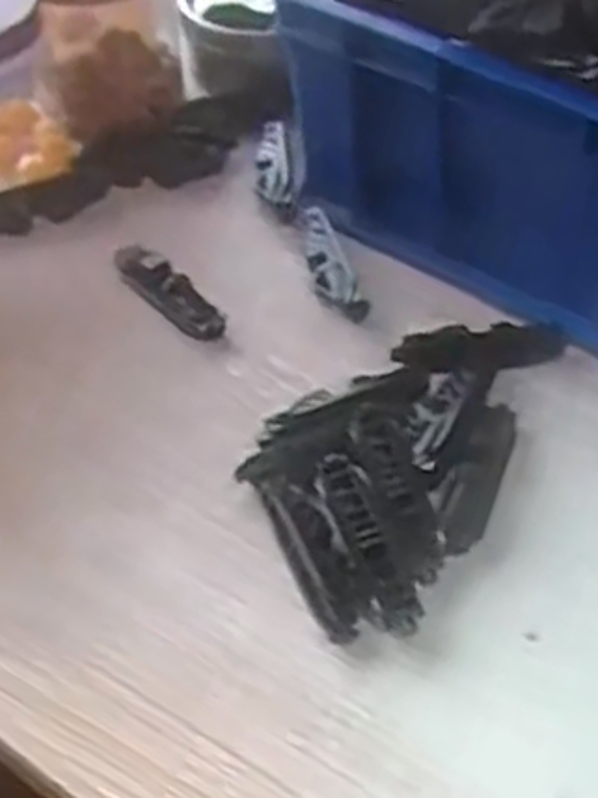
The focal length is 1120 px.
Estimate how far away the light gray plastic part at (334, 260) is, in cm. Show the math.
Opposite edges: (303, 209), (357, 322)
Actual size ≈ 6.2 cm
Size in pixels = √((357 - 303)² + (322 - 209)²) = 125 px
Depth = focal length · actual size / size in pixels = 1120 · 6.2 / 125 = 55.6 cm
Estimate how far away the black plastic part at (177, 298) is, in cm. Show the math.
Opposite edges: (119, 248), (222, 335)
Actual size ≈ 6.6 cm
Size in pixels = √((222 - 119)² + (335 - 248)²) = 135 px
Depth = focal length · actual size / size in pixels = 1120 · 6.6 / 135 = 54.8 cm
